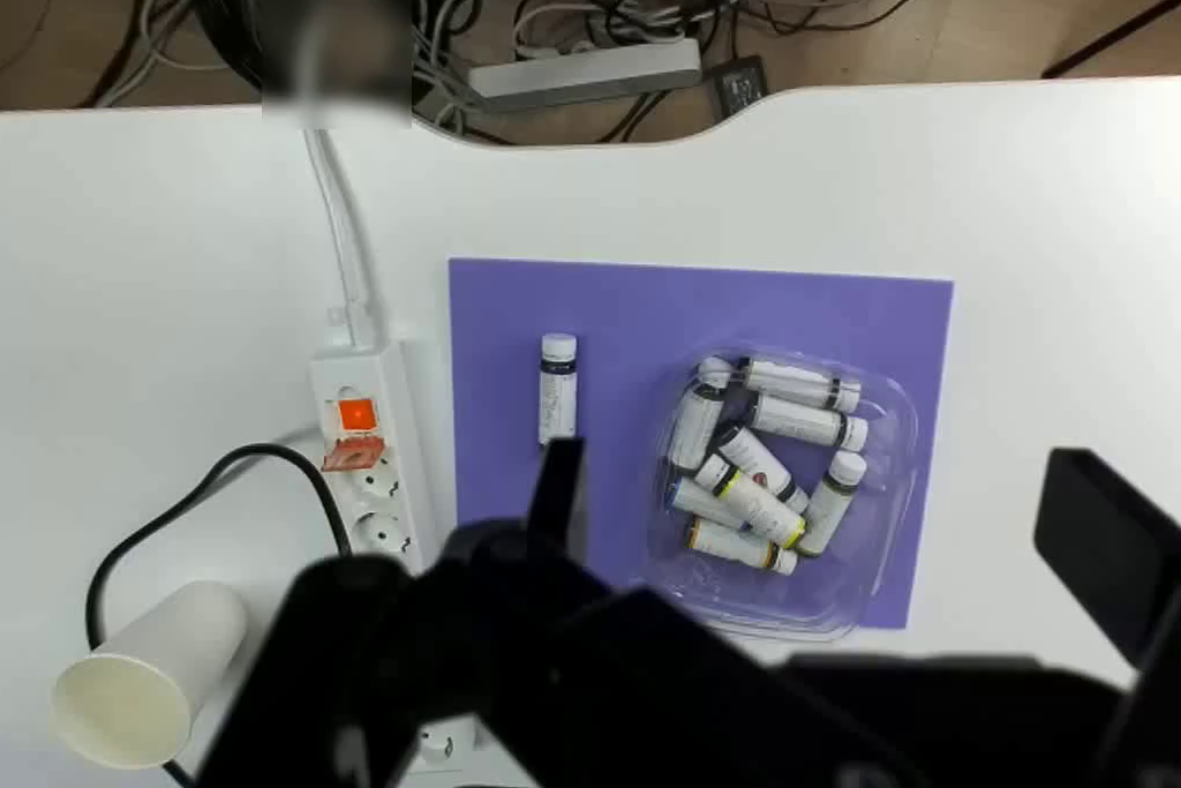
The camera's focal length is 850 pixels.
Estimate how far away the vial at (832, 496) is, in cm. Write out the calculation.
Actual size ~ 7.8 cm
Opposite edges: (803, 554), (854, 453)
Size in pixels = sqrt((854 - 803)**2 + (554 - 453)**2) = 113 px
Depth = focal length * actual size / size in pixels = 850 * 7.8 / 113 = 58.7 cm
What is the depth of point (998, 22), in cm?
134.0
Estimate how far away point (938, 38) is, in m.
1.350
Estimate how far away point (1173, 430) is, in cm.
57.3
